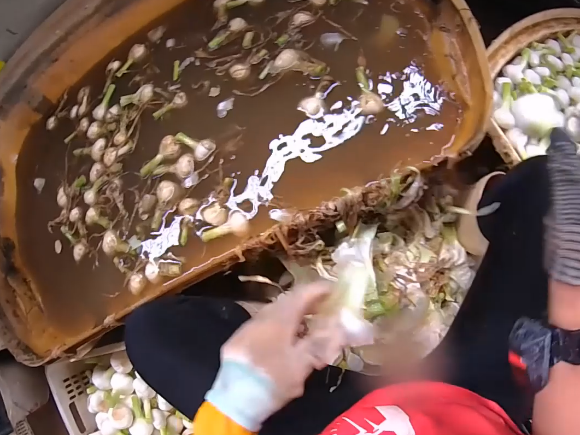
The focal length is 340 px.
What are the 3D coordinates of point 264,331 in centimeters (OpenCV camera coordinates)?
(-2.4, 9.9, 28.6)

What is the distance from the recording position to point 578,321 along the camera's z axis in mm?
175

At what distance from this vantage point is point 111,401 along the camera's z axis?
23.78 inches

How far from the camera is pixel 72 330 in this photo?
2.191 ft

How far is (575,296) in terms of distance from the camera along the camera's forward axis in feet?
0.579

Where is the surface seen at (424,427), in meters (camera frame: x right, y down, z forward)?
(0.118, 0.186, 0.241)

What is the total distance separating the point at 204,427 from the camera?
245 millimetres

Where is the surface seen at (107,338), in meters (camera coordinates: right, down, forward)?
(-0.388, 0.231, 0.597)

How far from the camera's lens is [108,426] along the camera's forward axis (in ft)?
1.940

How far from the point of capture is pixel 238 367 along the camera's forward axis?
0.266m

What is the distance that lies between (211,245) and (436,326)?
436 millimetres

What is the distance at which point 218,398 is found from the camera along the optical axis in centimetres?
25.7

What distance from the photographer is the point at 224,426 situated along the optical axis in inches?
9.38
